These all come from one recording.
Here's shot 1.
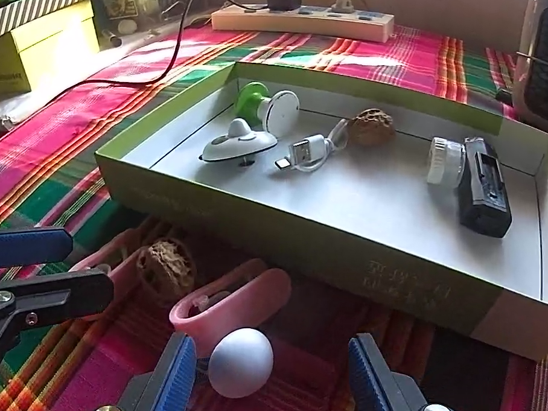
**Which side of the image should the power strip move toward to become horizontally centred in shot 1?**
Left.

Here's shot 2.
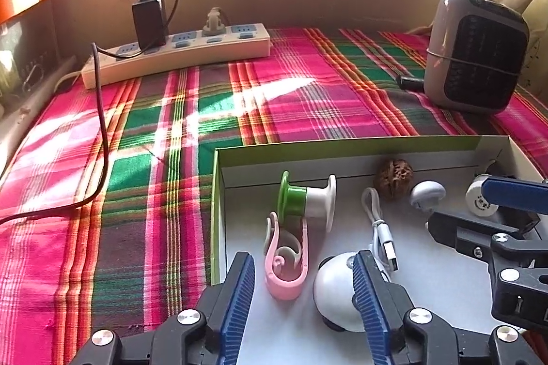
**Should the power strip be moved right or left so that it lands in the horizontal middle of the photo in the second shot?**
Right.

